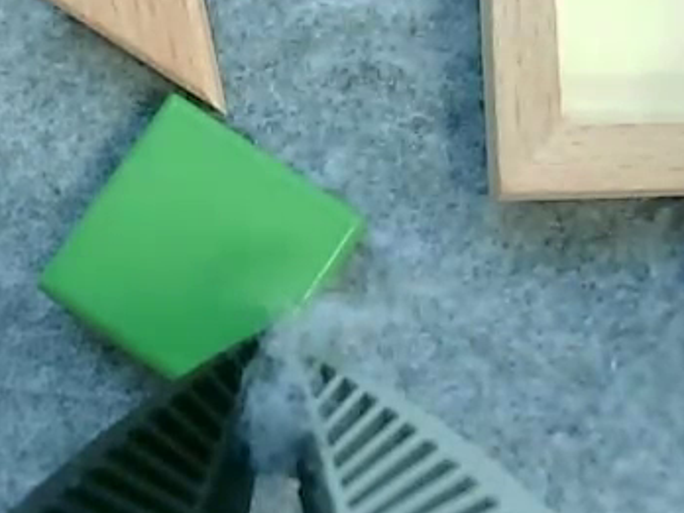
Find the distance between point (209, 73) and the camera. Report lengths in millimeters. 133
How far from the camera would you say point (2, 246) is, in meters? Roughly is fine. 0.14
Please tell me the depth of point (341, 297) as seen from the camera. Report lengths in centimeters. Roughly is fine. 14
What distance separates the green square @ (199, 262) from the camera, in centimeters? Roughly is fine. 13
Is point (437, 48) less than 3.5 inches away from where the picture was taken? nope
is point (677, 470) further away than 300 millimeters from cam nope
